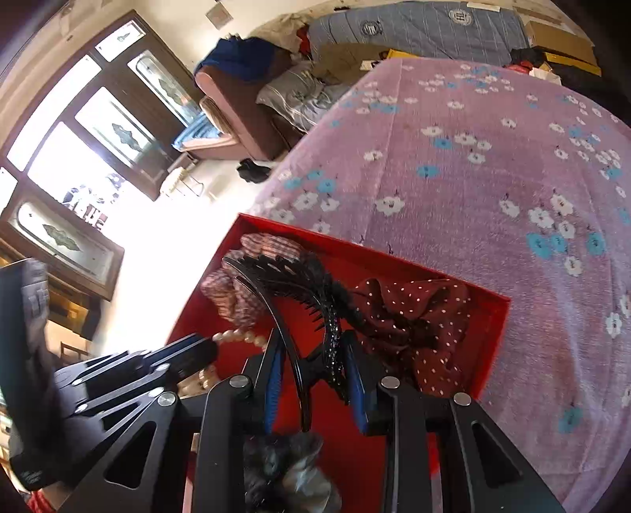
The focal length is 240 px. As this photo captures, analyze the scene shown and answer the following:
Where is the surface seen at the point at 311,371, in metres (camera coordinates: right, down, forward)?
(0.000, 0.045, 0.103)

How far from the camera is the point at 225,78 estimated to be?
1068 mm

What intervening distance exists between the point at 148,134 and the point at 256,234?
3.400 metres

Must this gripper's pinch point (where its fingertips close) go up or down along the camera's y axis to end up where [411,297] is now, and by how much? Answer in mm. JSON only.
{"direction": "up", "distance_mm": 23}

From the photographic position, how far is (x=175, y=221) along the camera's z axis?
208.4cm

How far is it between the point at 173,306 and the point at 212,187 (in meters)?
1.142

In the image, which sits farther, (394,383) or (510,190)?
(510,190)

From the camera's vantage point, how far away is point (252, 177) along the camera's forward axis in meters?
1.660

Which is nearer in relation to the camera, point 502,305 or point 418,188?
point 502,305

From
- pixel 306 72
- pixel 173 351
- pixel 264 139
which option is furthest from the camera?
pixel 264 139

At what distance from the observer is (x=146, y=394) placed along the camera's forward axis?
0.092 meters

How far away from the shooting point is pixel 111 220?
2.867 meters

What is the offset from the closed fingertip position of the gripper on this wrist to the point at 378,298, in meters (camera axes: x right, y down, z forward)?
(0.036, -0.022, 0.001)

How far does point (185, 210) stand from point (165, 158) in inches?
51.61

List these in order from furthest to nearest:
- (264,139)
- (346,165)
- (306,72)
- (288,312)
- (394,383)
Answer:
(264,139), (306,72), (346,165), (288,312), (394,383)

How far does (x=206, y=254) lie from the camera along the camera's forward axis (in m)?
1.595

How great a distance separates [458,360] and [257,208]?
25.3 centimetres

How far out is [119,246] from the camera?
2.408 m

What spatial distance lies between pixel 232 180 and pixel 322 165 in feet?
6.178

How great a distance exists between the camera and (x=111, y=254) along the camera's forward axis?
90.79 inches

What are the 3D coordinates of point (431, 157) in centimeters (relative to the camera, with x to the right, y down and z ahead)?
(12.6, -12.0, 21.2)

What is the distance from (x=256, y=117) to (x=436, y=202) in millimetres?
1632

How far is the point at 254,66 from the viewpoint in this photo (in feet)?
3.576

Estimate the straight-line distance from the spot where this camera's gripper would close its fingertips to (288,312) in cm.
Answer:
7.0

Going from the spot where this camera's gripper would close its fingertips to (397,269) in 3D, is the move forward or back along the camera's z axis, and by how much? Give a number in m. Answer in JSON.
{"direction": "forward", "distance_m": 0.023}

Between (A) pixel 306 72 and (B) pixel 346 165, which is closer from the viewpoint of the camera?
(B) pixel 346 165

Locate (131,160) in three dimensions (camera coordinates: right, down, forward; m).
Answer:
(-2.338, -1.447, 2.235)
